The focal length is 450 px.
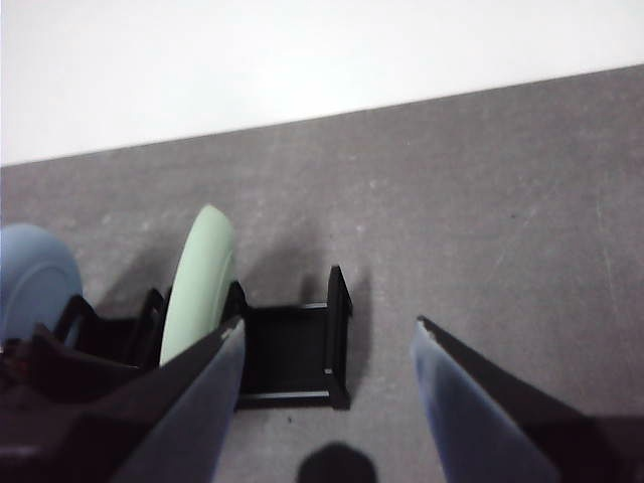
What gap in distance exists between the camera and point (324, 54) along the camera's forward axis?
0.73 metres

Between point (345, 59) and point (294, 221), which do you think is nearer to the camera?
point (294, 221)

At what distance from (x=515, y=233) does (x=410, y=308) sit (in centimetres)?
15.9

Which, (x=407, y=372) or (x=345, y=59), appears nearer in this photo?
(x=407, y=372)

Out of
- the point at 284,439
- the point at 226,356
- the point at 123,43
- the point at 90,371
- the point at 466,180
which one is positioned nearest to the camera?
the point at 226,356

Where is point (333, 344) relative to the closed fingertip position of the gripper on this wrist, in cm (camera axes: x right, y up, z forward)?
(0.3, -6.8, 27.1)

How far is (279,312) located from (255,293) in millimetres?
62

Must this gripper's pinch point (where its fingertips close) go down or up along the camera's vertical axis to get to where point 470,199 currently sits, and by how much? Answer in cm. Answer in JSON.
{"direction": "up", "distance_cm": 7.8}

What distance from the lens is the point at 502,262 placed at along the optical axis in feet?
1.69

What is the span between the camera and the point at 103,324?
55.2 centimetres

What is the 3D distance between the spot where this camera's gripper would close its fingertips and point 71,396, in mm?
265

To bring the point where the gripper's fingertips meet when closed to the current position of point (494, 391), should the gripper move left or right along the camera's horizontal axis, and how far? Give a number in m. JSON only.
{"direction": "right", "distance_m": 0.032}

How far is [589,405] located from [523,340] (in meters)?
0.08

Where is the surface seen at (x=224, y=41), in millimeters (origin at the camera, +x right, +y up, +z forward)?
(-166, 314, 721)

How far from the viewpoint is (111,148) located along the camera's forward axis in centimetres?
87.5

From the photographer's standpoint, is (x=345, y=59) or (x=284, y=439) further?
(x=345, y=59)

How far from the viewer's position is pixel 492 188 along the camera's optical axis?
0.59 meters

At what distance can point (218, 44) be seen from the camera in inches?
28.56

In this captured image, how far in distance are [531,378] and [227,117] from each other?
647 mm

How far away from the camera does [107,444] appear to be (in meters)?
0.06

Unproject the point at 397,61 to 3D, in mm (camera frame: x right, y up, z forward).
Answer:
(109, 287, 731)

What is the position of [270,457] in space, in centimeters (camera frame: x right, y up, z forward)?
(-5.6, -20.4, 42.7)

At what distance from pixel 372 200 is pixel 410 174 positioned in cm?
7.0

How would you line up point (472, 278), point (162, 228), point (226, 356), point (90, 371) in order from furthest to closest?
point (162, 228) > point (472, 278) > point (90, 371) > point (226, 356)

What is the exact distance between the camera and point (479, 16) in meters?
0.68

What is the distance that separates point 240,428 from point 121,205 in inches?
17.91

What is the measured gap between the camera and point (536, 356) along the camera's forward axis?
0.44 m
